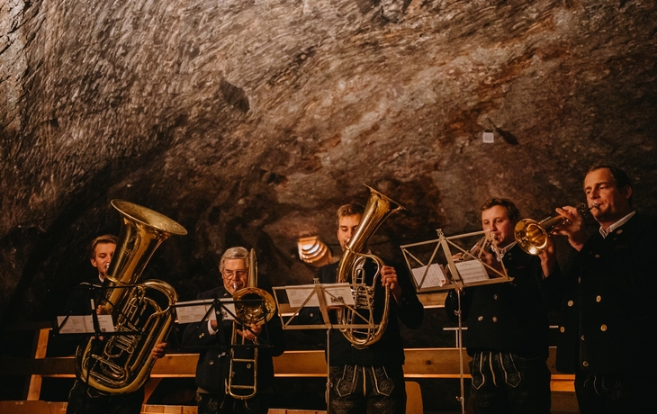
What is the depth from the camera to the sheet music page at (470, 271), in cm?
354.5
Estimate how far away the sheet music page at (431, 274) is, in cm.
374.4
